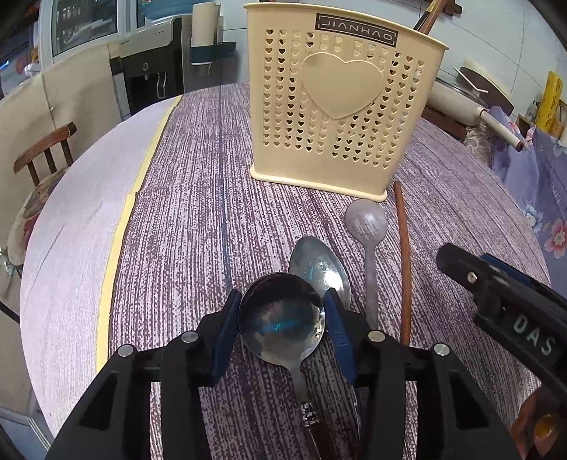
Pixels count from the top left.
[request] So which is further, point (278, 337) or point (254, 63)?
[reply] point (254, 63)
[request] quick check: point (406, 154) or point (253, 72) closer to cam?
[reply] point (253, 72)
[request] If you measured from the camera, would point (322, 126) or point (160, 354) be closer?
[reply] point (160, 354)
[request] How far do you reckon point (160, 354) is from point (406, 154) (inches)?
[reply] ~13.4in
